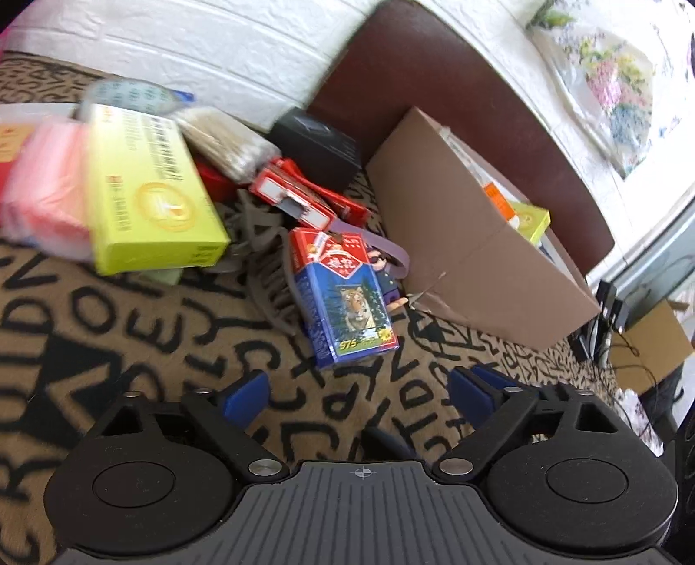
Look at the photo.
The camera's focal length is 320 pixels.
(1) What depth would a depth sensor at the camera report for the spot at 565,123, in metres? Round it. Reply in plain English.
Solution: Roughly 0.44 m.
(2) Give the depth of the table located at 130,348 relative to the camera. Give it in metres. Round it. Reply in plain English.
Solution: It's roughly 0.13 m from the lens.
(3) In this picture, how far from the camera is the brown cardboard box located at 469,235, in metres? Round it. Reply in plain English.
Solution: 0.25 m.
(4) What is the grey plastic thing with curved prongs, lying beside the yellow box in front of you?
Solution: A hair claw clip
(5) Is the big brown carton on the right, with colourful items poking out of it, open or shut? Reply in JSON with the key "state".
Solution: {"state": "open"}
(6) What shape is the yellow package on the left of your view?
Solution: It is a flat rectangular box.
(7) How far is the gray hair clip located at 261,244 from me, looking through this camera, in metres? Round it. Reply in plain English.
Solution: Somewhere near 0.17 m.
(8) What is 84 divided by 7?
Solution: Twelve
